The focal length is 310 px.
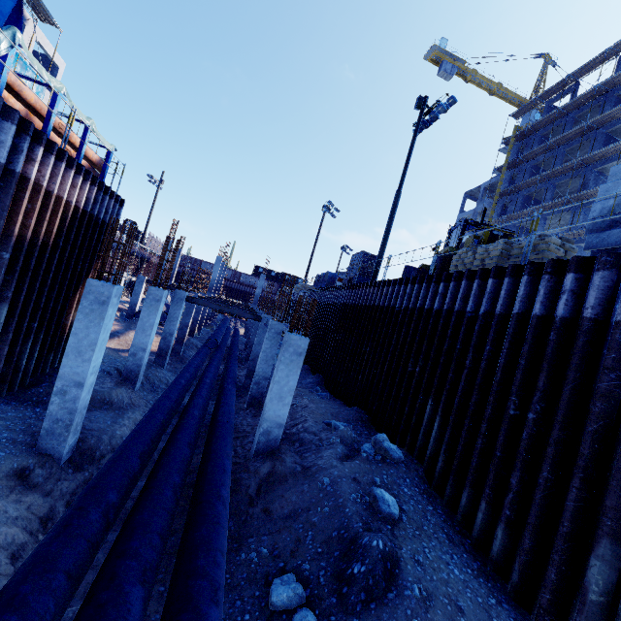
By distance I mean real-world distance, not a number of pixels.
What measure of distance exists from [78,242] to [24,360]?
417cm

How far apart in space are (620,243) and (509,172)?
4607 cm

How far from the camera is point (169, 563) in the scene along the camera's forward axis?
226 inches

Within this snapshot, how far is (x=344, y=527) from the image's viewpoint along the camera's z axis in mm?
6039

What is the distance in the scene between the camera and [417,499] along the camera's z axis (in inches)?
287

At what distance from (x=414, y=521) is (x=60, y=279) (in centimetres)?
1268

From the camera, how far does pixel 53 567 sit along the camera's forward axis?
11.1ft

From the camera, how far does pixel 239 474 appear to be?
7770mm

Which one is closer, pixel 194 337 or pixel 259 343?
pixel 259 343

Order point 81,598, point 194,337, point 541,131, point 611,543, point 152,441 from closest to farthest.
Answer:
point 611,543, point 81,598, point 152,441, point 194,337, point 541,131

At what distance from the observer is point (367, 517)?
20.3 feet

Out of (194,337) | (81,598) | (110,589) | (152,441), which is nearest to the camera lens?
(110,589)

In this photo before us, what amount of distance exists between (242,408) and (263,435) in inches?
209

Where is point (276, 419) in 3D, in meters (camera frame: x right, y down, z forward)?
(-0.94, 2.97, 8.46)

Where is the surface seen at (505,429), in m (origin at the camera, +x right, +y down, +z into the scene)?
(4.07, 2.48, 6.49)

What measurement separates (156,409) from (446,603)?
23.5 ft

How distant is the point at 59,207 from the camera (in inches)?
366

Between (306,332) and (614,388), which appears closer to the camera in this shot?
(614,388)

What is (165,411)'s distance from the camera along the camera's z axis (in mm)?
8117

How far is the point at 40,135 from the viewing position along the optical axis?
7816 millimetres

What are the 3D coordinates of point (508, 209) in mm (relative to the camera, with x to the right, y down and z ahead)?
(26162, -13369, 40938)

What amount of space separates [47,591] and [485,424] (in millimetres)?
7638

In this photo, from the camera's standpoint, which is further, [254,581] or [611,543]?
[254,581]
